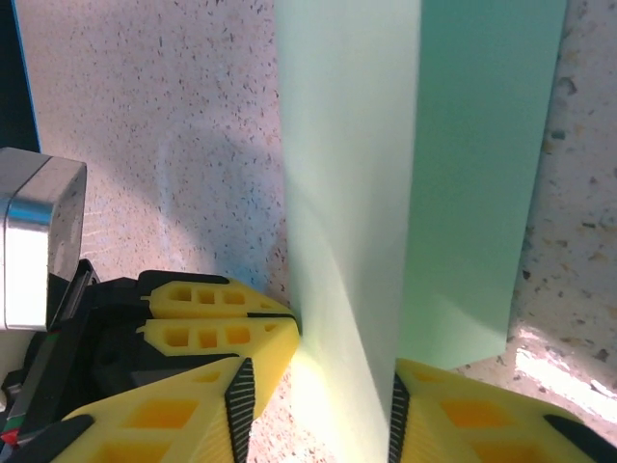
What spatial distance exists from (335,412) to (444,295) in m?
0.09

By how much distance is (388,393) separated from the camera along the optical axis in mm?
84

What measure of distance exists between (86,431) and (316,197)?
0.10 m

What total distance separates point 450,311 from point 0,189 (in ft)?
0.40

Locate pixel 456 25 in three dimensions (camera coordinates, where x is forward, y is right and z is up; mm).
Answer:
(81, 32, 45)

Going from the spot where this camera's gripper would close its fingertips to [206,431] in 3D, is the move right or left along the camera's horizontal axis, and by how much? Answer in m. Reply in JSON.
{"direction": "left", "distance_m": 0.018}

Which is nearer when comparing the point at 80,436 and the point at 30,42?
the point at 80,436

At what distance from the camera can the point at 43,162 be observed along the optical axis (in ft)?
0.38

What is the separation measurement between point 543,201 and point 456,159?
0.96 inches

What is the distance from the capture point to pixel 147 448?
0.06 metres

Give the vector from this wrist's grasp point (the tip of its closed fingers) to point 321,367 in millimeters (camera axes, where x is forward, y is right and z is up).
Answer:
(66, 4, -21)

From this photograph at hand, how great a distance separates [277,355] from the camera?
0.15m

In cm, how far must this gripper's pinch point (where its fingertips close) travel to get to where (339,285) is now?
5.1

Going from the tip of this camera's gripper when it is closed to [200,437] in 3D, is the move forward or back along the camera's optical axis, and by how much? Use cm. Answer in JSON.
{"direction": "back", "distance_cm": 3.6}

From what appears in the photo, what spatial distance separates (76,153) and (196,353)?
0.35 metres

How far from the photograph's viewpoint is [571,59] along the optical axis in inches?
3.23

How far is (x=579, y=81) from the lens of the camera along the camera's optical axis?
0.08 m

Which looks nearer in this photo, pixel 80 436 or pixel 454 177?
pixel 80 436

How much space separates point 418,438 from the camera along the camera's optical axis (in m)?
0.06

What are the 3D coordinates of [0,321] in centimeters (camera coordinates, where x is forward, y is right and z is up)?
(10.4, -8.6, -2.4)

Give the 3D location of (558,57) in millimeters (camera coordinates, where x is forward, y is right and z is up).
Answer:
(83, 56, 40)

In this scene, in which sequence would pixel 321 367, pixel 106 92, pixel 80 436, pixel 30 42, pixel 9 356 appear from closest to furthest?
pixel 80 436
pixel 9 356
pixel 321 367
pixel 106 92
pixel 30 42

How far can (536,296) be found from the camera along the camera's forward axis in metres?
0.10

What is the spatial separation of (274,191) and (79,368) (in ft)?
0.32

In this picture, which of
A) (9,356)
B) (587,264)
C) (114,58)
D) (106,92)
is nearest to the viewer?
(587,264)

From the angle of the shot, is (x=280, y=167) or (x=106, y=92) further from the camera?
(x=106, y=92)

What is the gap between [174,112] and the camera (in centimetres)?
21.7
